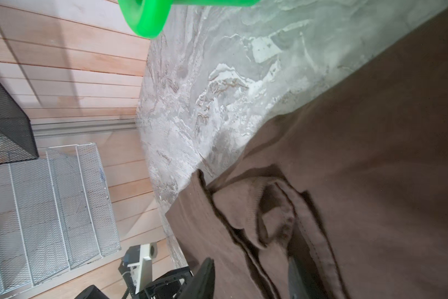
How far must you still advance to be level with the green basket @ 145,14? 0.061 m
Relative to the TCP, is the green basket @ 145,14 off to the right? Nope
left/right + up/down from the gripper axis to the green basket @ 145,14 0.054 m to the left / 0.109 m up
